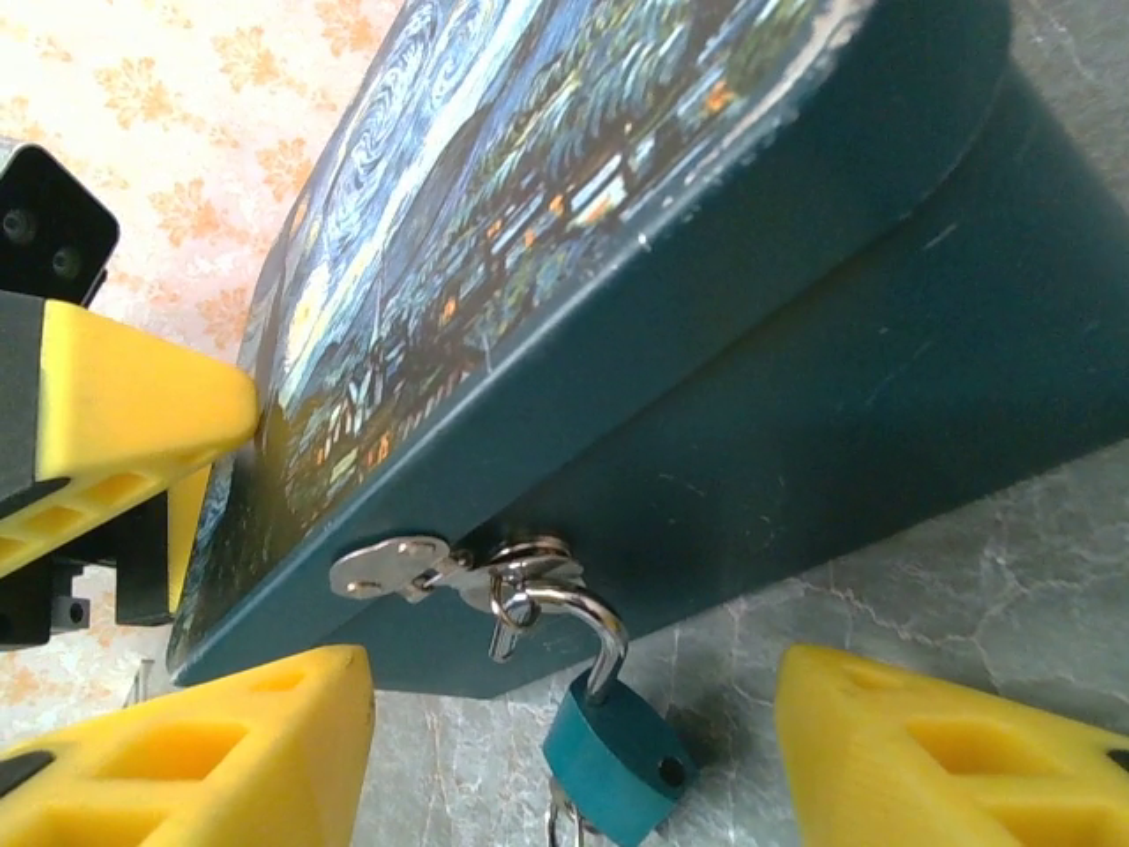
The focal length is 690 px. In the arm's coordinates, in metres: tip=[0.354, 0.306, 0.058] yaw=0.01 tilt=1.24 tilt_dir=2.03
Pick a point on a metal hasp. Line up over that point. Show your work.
Metal hasp: at (397, 569)
Where the gripper would land: (763, 709)
Gap right in the picture ≈ -0.007 m
Gap up in the picture ≈ 0.012 m
Picture right, in the arm's axes = (cos(yaw), sin(yaw)) = (cos(0.01), sin(0.01)) = (1.000, 0.010)
Picture up, in the arm's axes = (-sin(yaw), cos(yaw)) = (-0.010, 1.000)
Move = gap right · picture right + gap up · picture up = -0.007 · (1.000, 0.010) + 0.012 · (-0.010, 1.000) = (-0.007, 0.012) m
Target = tip + move = (0.354, 0.306) + (-0.007, 0.012) = (0.347, 0.318) m
Length of the move = √((-0.007)² + 0.012²) = 0.014 m
Lined up already (within 0.02 m)? 0.014 < 0.02, so yes
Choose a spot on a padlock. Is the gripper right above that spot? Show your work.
Padlock: at (618, 763)
Where the gripper would land: (763, 709)
Gap right in the picture ≈ -0.013 m
Gap up in the picture ≈ -0.008 m
Picture right, in the arm's axes = (cos(yaw), sin(yaw)) = (cos(0.01), sin(0.01)) = (1.000, 0.010)
Picture up, in the arm's axes = (-sin(yaw), cos(yaw)) = (-0.010, 1.000)
Move = gap right · picture right + gap up · picture up = -0.013 · (1.000, 0.010) + (-0.008) · (-0.010, 1.000) = (-0.013, -0.008) m
Target = tip + move = (0.354, 0.306) + (-0.013, -0.008) = (0.341, 0.298) m
Length of the move = √((-0.013)² + (-0.008)²) = 0.015 m
Lined up (within 0.02 m)? 0.015 < 0.02, so yes
